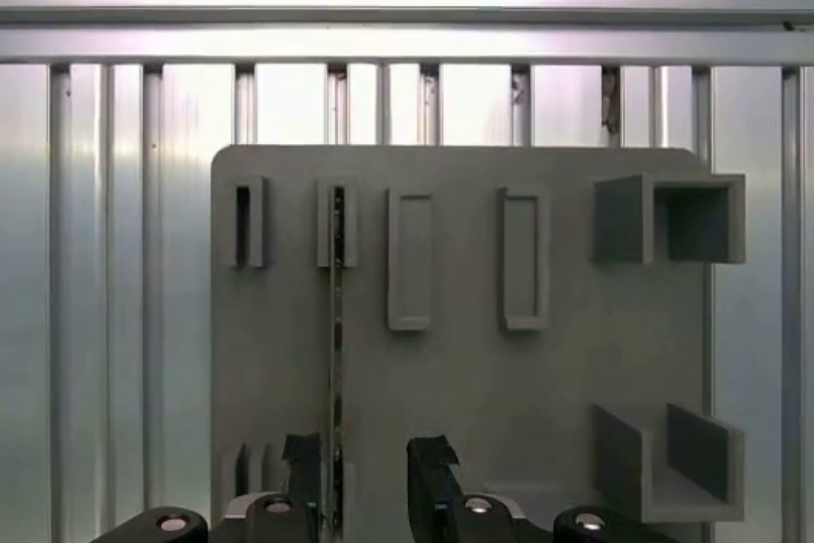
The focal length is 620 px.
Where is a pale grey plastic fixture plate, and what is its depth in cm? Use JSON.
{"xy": [523, 283], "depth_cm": 24.8}
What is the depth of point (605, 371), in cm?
25.6
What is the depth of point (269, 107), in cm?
26.5
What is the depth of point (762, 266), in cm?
26.5
